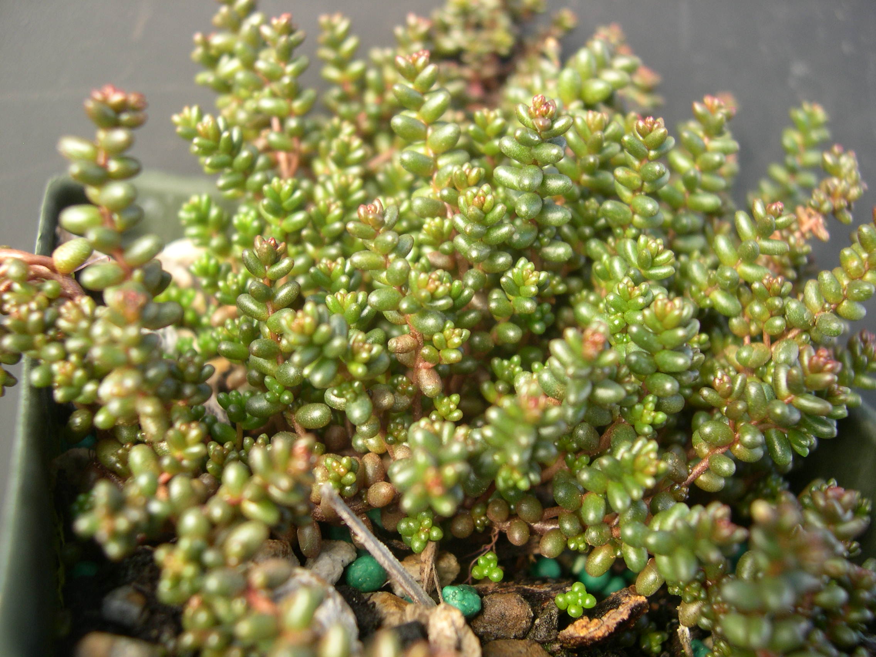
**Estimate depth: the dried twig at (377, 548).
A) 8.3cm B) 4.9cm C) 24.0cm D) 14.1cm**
A

